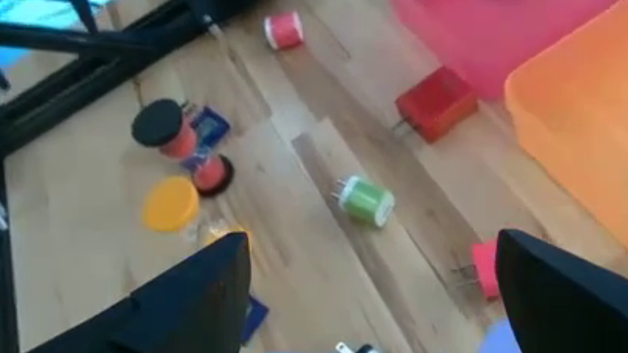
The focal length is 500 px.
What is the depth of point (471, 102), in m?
0.429
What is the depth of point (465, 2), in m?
0.508
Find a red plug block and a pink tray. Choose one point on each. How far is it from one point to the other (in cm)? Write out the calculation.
Red plug block: at (437, 104), depth ≈ 42.6 cm
Pink tray: at (485, 19), depth ≈ 48.9 cm
Offset in the image plane ≈ 10.9 cm
Depth offset = 48.9 - 42.6 = 6.3 cm
Straight-line distance = √(offset in the image plane² + depth offset²) = √(10.9² + 6.3²) = 12.6 cm
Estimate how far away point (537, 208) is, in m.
0.380
